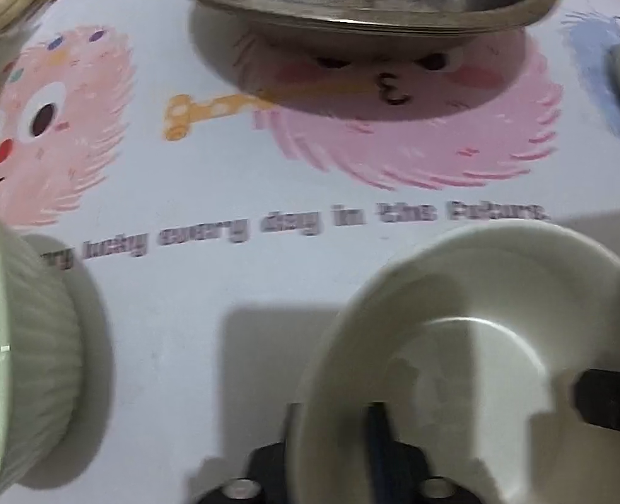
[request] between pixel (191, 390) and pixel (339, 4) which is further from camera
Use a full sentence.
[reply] Out of pixel (191, 390) and pixel (339, 4), the one further from the camera is pixel (339, 4).
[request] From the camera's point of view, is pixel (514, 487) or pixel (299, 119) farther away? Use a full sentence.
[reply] From the camera's viewpoint, the farther of pixel (299, 119) and pixel (514, 487) is pixel (299, 119).
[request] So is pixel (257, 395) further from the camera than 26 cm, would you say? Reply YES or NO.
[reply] NO
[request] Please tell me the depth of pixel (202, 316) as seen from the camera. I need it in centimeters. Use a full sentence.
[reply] Along the camera's viewing axis, pixel (202, 316) is 14.0 cm out.
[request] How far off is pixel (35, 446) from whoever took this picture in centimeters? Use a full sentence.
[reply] The distance between the lens and pixel (35, 446) is 9.5 cm.
